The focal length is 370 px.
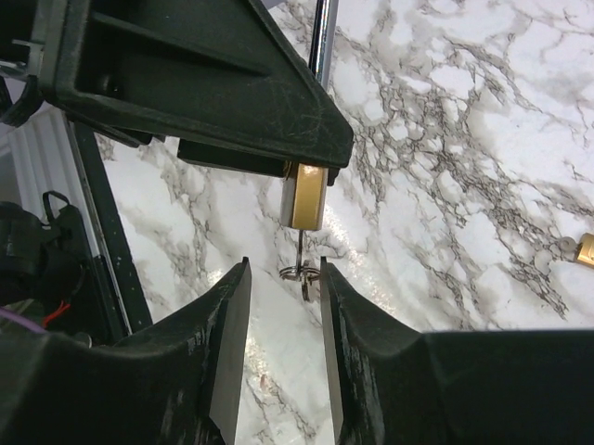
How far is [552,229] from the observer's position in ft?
1.202

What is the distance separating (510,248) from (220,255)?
1.028ft

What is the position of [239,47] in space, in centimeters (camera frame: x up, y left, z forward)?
(5.3, 1.8, 10.9)

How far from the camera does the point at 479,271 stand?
1.202 ft

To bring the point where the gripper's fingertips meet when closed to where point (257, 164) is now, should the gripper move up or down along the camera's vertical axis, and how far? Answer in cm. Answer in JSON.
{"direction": "up", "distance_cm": 4.7}

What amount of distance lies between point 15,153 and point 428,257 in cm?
60.8

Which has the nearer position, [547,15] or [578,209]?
[578,209]

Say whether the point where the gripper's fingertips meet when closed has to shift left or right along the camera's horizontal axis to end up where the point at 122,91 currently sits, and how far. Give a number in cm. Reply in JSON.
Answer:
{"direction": "left", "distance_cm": 4.5}

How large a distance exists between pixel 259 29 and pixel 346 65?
41.4 centimetres

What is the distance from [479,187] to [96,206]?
18.87 inches

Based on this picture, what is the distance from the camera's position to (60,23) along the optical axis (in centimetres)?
9.3

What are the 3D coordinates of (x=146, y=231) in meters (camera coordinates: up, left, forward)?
(-0.009, 0.193, 0.458)

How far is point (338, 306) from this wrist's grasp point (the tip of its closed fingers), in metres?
0.053

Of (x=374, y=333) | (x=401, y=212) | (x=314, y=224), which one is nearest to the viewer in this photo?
(x=374, y=333)

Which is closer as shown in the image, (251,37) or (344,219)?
(251,37)

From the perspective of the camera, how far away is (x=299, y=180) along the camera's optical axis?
12.1cm

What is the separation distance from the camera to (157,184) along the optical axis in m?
0.479

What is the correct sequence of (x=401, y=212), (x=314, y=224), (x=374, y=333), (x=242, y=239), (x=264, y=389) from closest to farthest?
1. (x=374, y=333)
2. (x=314, y=224)
3. (x=264, y=389)
4. (x=401, y=212)
5. (x=242, y=239)

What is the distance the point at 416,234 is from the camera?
1.284 feet

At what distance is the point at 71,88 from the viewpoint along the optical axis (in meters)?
0.093

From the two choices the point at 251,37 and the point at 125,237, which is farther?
the point at 125,237

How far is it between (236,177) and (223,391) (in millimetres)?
379

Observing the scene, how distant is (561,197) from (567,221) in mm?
26

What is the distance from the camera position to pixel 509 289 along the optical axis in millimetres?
355

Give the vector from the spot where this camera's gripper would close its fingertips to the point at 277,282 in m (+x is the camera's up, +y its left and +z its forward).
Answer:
(-0.044, 0.018, 0.254)

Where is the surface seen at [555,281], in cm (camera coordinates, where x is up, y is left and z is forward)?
(-5.5, -24.8, 35.0)

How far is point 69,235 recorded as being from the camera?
1.542ft
